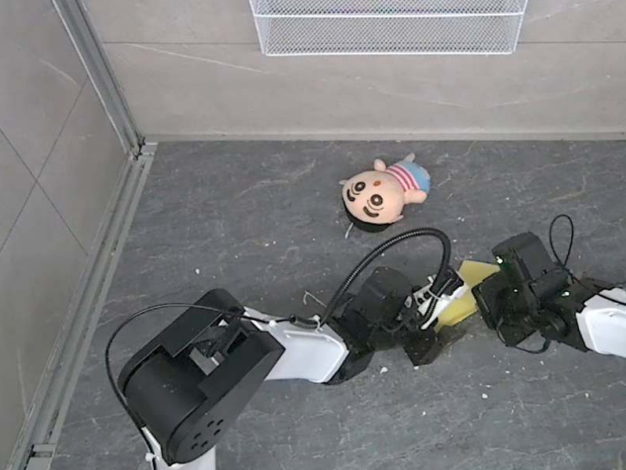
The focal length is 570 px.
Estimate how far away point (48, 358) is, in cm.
97.0
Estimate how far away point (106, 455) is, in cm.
82.7
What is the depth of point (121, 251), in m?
1.062
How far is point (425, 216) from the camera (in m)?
1.108
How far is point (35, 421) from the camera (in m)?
0.903
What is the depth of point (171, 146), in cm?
122.4
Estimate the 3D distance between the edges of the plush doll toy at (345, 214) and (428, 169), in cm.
18.3
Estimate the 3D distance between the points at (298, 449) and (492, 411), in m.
0.293
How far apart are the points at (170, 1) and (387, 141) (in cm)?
50.3
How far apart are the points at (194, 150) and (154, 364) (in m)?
0.778
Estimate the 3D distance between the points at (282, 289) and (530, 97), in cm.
63.9
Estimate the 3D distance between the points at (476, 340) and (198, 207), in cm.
58.4
